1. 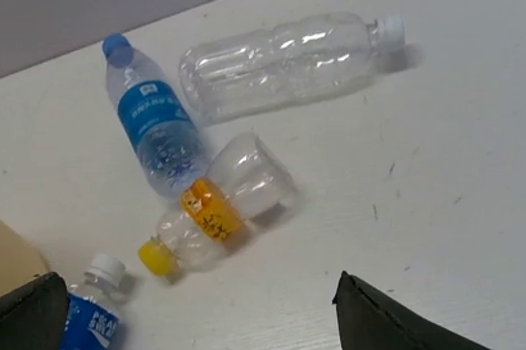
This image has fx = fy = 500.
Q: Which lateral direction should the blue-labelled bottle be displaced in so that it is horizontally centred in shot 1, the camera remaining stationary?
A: right
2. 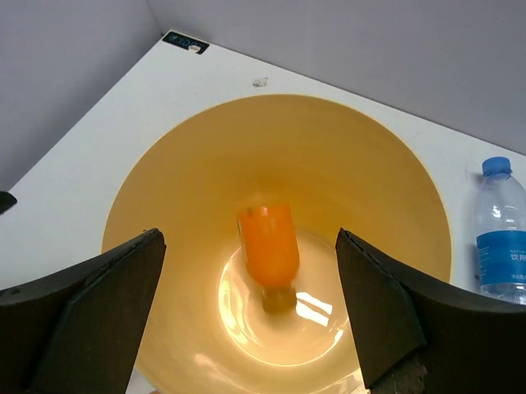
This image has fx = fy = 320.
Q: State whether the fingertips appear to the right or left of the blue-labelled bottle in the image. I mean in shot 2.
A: left
